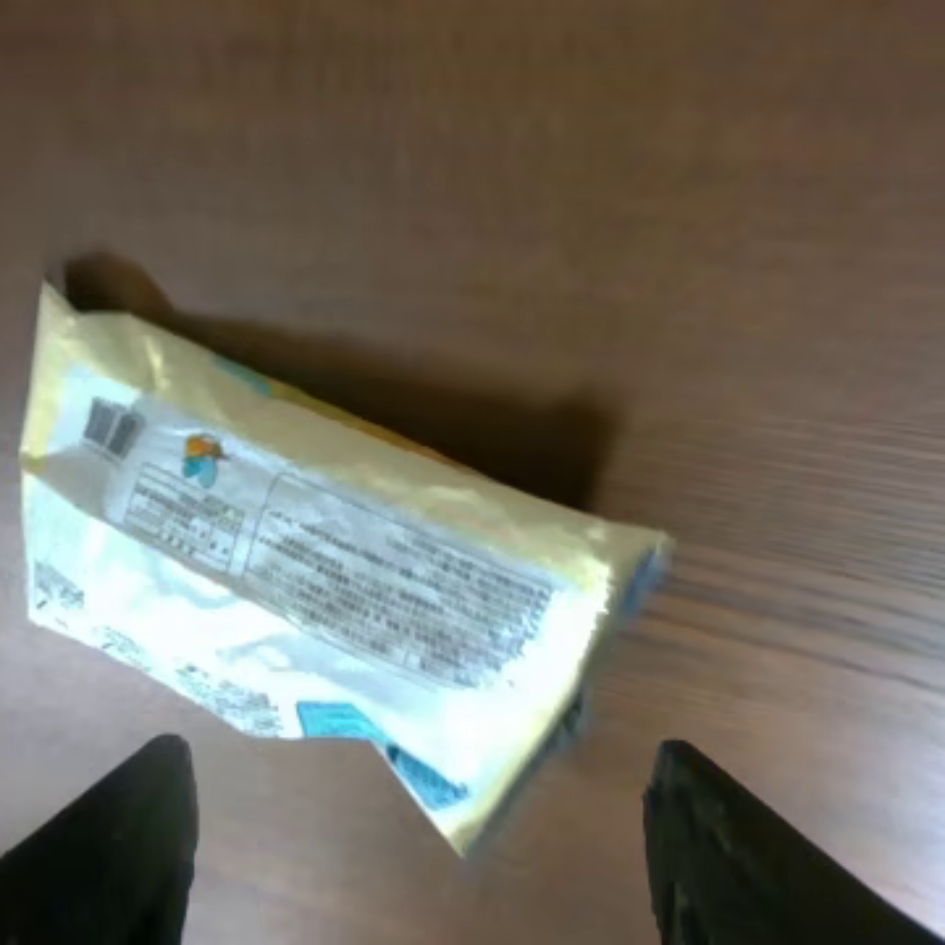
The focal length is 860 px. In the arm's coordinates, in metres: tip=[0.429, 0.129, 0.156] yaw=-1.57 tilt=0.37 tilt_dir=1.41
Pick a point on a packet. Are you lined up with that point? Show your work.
Packet: at (321, 591)
Where the gripper would land: (629, 395)
Error right in the image ≈ -0.071 m
Error up in the image ≈ -0.050 m
Image right, in the arm's axes = (cos(yaw), sin(yaw)) = (cos(-1.57), sin(-1.57)) = (0.001, -1.000)
Image up, in the arm's axes = (-sin(yaw), cos(yaw)) = (1.000, 0.001)
Move = error right × image right + error up × image up = -0.071 × (0.001, -1.000) + (-0.050) × (1.000, 0.001) = (-0.050, 0.071) m
New position = tip + move = (0.429, 0.129) + (-0.050, 0.071) = (0.379, 0.200) m
Length of the move = √((-0.050)² + 0.071²) = 0.087 m
Lined up (within 0.02 m)? 0.087 ≥ 0.02, so no
